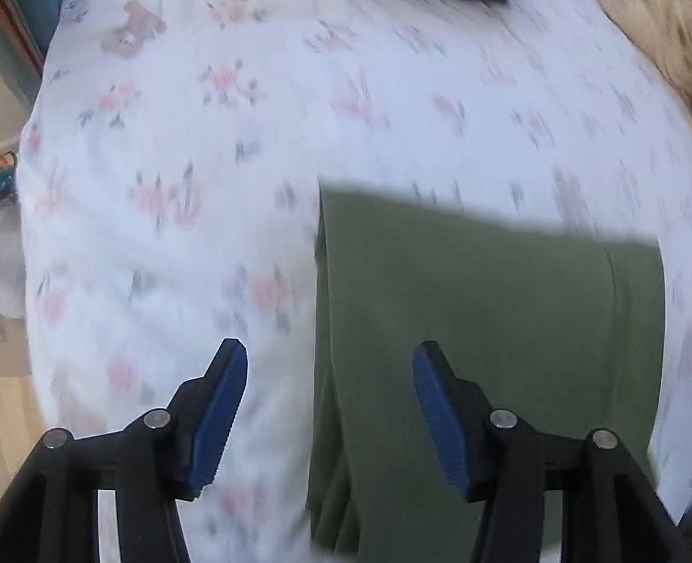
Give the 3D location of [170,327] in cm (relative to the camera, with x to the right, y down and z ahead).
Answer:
(-9.9, 2.7, 18.9)

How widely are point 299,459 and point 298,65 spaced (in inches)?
11.04

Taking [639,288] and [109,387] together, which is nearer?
[109,387]

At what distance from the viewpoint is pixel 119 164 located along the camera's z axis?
0.668ft

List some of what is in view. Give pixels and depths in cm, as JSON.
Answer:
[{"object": "floral bed sheet", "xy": [207, 141], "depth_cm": 22.3}]

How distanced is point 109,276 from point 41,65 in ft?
0.730

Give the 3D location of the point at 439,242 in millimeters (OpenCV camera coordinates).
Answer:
(51, -21, 194)

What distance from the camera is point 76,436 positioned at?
158mm

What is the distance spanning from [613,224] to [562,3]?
1.373ft

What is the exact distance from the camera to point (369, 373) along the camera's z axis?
6.73 inches

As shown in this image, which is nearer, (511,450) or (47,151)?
(511,450)

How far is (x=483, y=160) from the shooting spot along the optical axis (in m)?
0.272

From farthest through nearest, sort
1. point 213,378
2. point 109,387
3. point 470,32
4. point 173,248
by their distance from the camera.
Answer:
1. point 470,32
2. point 173,248
3. point 109,387
4. point 213,378

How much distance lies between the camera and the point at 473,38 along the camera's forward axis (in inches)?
12.16

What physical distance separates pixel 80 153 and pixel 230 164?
0.378 feet

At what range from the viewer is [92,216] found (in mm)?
190

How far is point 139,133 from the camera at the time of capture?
0.212 metres

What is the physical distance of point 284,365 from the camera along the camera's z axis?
0.656 feet
